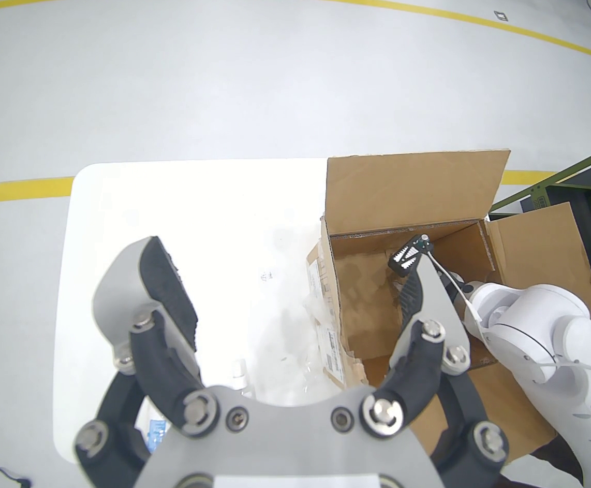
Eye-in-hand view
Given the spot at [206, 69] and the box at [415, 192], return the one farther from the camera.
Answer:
spot at [206, 69]
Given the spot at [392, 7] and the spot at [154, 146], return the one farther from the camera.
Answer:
spot at [392, 7]
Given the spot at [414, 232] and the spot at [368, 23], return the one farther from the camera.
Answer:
spot at [368, 23]
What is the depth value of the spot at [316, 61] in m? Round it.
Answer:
1.5
